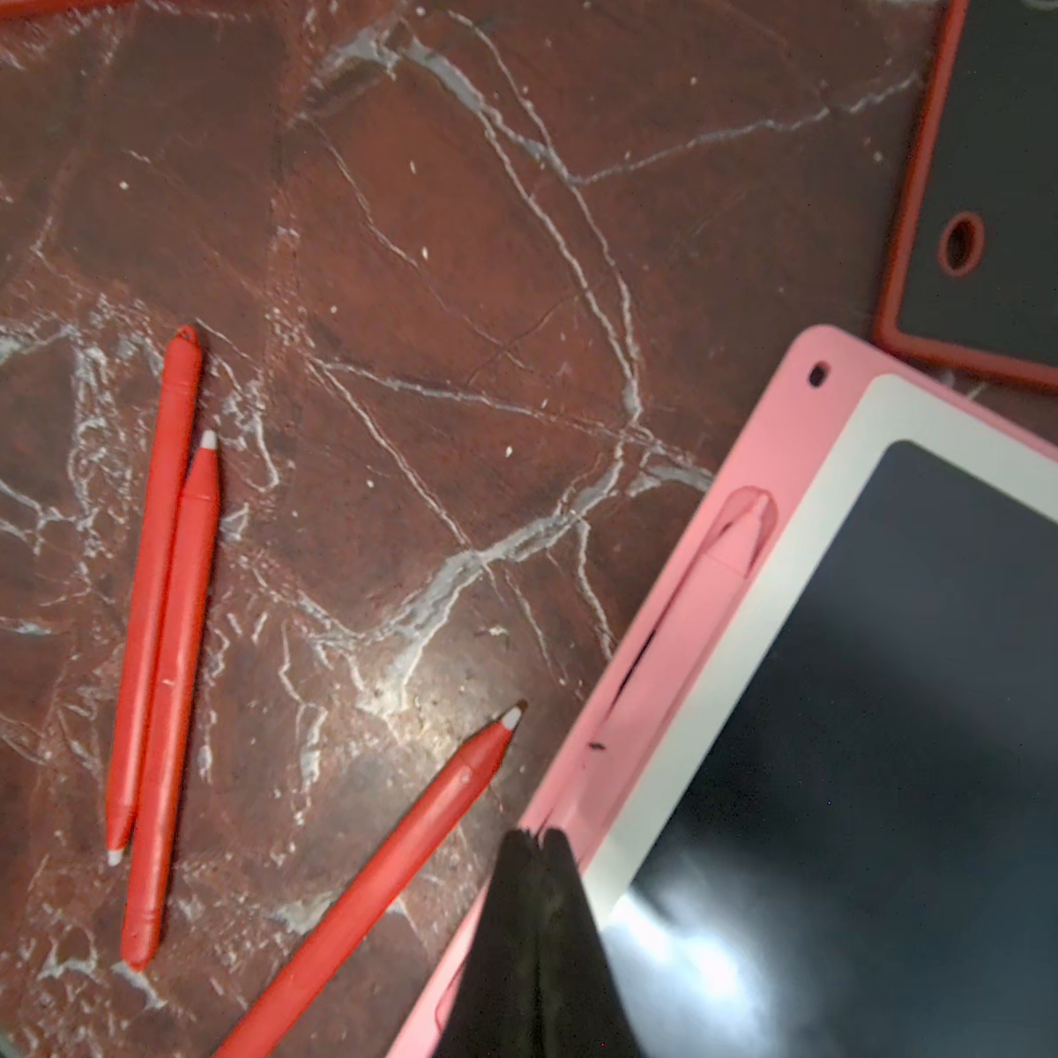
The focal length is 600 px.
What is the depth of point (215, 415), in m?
0.14
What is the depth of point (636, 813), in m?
0.12
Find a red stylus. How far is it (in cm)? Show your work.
Location: (201, 497)
Edges: (135, 967), (209, 431)
Size in the image = √((209 - 135)² + (967 - 431)²) = 541 px
Actual size ≈ 11.6 cm
Distance = focal length × actual size / size in the image = 600 × 11.6 / 541 = 12.9 cm
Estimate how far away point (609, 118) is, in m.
0.12
